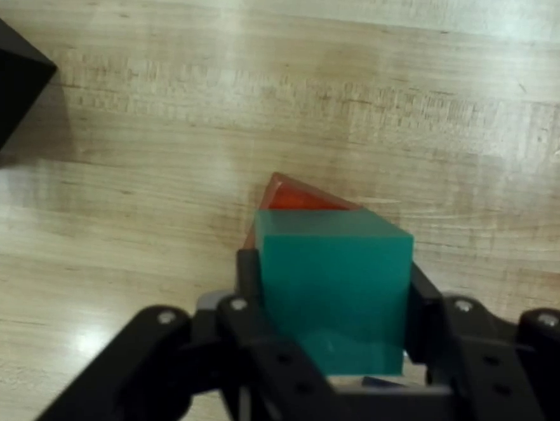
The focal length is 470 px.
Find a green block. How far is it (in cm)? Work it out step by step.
Pixel: (336, 255)
Edge pixels: (264, 292), (407, 292)
Size in pixels = 407 − 264 = 143 px
Actual size ≈ 4.4 cm
Depth = focal length × actual size ÷ size in pixels = 470 × 4.4 ÷ 143 = 14.5 cm
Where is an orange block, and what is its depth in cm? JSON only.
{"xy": [291, 194], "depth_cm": 21.6}
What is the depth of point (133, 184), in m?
0.237
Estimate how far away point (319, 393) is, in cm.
8.5
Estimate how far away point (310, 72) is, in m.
0.221
